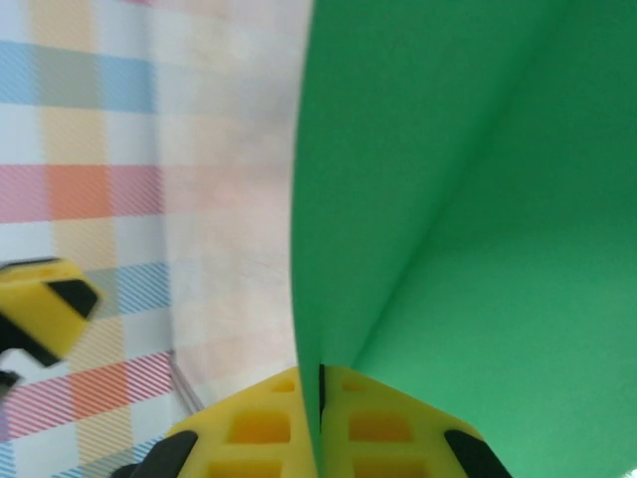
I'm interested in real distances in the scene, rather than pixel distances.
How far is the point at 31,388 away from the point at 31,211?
0.29m

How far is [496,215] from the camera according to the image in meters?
0.15

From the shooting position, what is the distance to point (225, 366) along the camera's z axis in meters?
0.45

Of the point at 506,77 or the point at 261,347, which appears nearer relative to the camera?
the point at 506,77

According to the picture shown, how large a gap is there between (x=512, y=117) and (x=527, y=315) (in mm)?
72

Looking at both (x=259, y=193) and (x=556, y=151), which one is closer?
(x=556, y=151)

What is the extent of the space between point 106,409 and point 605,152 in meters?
0.81

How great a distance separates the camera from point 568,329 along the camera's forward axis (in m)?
0.13

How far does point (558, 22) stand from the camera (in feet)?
0.42

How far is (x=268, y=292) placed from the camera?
33.3cm

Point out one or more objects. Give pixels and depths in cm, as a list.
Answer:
- paper (468, 199): 15.6 cm

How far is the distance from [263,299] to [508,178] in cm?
24.1

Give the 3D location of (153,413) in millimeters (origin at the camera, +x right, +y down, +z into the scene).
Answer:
(-308, 333, 746)

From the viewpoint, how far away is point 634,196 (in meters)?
0.12

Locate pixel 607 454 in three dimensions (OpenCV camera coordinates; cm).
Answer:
(9.4, 6.9, 12.4)

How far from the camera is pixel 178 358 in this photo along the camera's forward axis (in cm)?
66.6

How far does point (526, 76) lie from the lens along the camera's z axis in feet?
0.45

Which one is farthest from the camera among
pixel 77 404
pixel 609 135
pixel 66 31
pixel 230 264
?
pixel 77 404
